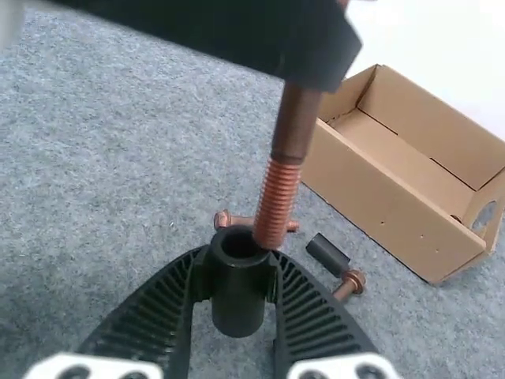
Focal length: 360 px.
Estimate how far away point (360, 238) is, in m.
0.328
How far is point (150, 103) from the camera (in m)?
0.359
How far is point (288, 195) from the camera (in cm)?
10.8
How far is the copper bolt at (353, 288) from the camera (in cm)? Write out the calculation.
True size ≈ 1.7 cm
Opposite edges: (342, 282), (361, 292)
Size in pixels = sqrt((361 - 342)^2 + (292 - 282)^2) = 21 px
Distance = focal length * true size / size in pixels = 360 * 1.7 / 21 = 29.1 cm
